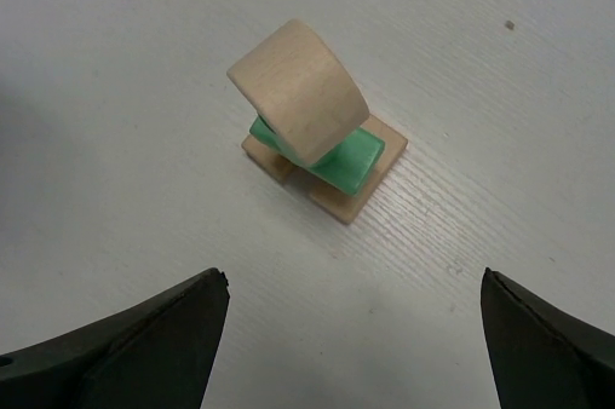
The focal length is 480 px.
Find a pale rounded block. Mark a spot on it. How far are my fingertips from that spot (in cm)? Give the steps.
Where the fingertips would meet: at (353, 281), depth ≈ 14.9 cm
Pale rounded block: at (295, 82), depth ≈ 14.7 cm
Forward = object depth - fingertip depth = 14.7 - 14.9 = -0.2 cm
Right of the fingertips ≈ -1.8 cm
Down from the fingertips ≈ -6.2 cm
Distance = √(forward² + right² + down²) = √((-0.2)² + (-1.8)² + (-6.2)²) = 6.5 cm
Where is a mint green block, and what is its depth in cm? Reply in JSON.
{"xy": [346, 166], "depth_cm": 22.7}
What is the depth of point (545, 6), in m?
0.298
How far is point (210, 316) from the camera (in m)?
0.135
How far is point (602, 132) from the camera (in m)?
0.294
